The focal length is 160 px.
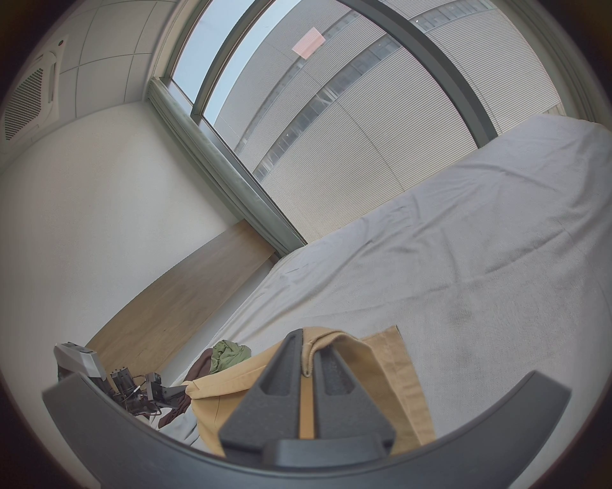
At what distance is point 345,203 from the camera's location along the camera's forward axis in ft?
3.56

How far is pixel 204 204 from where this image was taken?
1.23m

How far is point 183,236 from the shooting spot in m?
1.03

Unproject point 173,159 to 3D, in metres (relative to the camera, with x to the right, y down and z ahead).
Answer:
(-1.208, -0.786, 1.158)

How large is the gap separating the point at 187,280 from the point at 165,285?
139 millimetres

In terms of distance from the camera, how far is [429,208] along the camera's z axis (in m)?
0.44

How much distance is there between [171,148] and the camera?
3.836ft

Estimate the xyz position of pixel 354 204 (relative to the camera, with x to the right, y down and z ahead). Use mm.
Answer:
(328, -266, 1058)

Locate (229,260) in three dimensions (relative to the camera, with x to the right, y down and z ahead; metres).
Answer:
(-0.549, 0.115, 1.130)

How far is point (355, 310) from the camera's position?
33.5cm

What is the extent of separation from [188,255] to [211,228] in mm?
321

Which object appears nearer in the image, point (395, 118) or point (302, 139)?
point (395, 118)

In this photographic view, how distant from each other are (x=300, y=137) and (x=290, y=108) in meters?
0.21

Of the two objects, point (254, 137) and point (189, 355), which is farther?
point (254, 137)

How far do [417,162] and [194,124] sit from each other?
1.71 metres

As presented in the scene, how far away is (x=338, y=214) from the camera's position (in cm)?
114.9

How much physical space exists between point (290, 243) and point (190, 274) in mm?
752

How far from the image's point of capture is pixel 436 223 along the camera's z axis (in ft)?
1.19

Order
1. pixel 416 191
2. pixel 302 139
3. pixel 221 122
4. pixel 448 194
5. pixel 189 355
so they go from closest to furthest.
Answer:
pixel 448 194, pixel 416 191, pixel 189 355, pixel 302 139, pixel 221 122

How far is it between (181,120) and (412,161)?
1807 mm

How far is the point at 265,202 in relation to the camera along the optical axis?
4.172ft

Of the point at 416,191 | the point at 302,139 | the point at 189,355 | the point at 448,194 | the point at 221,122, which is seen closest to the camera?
the point at 448,194
